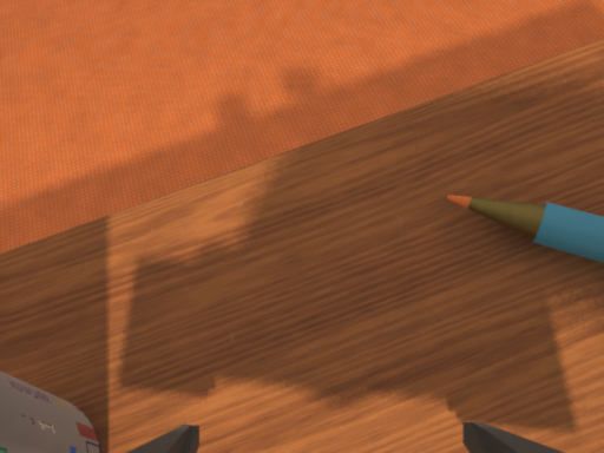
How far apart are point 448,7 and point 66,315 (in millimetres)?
1371

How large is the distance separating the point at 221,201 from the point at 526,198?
0.117 m

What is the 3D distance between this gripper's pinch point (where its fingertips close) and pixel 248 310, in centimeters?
5.7

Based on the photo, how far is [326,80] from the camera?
50.69 inches

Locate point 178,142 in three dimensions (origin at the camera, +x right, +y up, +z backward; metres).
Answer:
(-0.284, 0.195, -1.252)

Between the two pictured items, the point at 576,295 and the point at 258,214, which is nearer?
the point at 576,295

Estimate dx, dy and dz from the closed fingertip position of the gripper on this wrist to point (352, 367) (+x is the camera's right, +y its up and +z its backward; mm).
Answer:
(8, 11, -27)

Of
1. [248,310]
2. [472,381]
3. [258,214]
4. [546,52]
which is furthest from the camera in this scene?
[546,52]

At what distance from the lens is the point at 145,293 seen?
20.2 centimetres

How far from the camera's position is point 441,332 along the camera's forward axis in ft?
0.588

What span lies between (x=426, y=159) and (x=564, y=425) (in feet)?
0.344

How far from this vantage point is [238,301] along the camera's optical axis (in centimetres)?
19.5

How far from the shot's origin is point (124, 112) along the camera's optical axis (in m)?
1.325

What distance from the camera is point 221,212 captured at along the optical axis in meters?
0.215

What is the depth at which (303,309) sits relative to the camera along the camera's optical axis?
0.190 m

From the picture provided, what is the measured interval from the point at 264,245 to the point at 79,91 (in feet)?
4.432

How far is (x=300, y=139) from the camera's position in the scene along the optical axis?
47.52 inches

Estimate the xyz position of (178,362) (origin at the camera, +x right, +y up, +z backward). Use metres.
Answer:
(-0.042, -0.047, -0.186)

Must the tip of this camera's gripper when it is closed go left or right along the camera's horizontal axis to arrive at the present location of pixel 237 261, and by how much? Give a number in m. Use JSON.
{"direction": "left", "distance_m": 0.032}

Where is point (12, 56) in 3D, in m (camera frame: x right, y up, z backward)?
(-0.798, 0.470, -1.496)

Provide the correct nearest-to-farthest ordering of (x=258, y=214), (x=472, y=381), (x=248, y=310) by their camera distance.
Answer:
(x=472, y=381) < (x=248, y=310) < (x=258, y=214)

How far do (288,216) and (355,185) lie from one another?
2.9 cm

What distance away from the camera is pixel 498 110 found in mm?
222

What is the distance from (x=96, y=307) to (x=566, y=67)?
0.213 meters

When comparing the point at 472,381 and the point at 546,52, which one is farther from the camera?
the point at 546,52
